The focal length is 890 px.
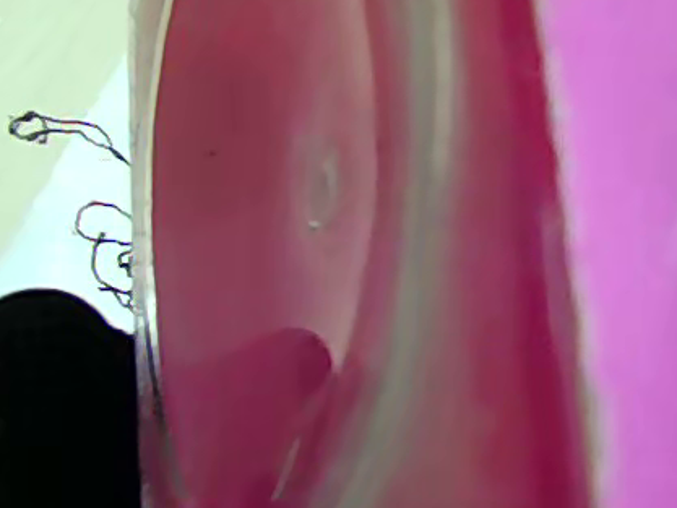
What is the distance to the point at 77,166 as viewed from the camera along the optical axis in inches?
29.11

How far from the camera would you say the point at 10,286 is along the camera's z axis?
0.656m

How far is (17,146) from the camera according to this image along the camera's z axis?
585 mm

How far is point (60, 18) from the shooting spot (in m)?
0.562

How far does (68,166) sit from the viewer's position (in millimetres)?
736
